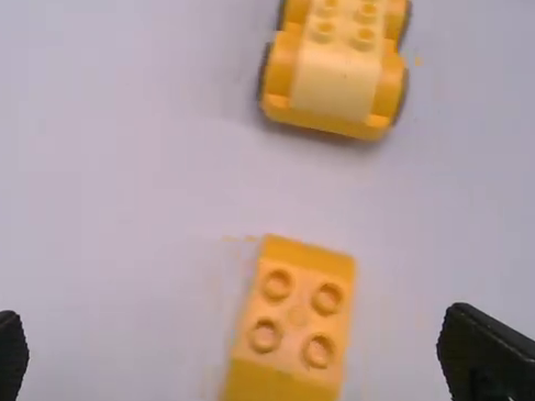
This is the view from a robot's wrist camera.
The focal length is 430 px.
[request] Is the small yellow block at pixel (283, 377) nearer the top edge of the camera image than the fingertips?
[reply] No
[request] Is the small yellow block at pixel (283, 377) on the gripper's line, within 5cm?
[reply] Yes
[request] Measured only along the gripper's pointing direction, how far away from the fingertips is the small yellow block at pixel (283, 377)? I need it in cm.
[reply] 1.6
